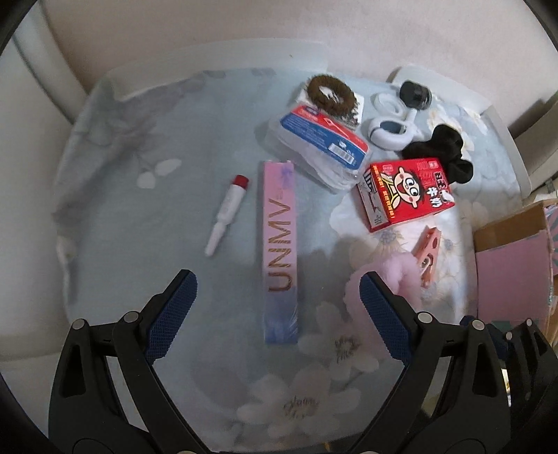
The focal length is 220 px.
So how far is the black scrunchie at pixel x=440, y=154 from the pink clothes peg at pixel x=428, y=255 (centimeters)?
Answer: The distance is about 9.6 cm.
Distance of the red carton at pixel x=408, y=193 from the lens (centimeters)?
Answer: Close to 14.3 cm.
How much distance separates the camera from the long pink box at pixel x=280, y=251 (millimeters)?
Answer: Depth: 141 mm.
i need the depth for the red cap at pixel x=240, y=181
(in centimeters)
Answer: Its depth is about 15.0 cm.
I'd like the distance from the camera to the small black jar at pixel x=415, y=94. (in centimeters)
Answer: Approximately 18.8 cm.
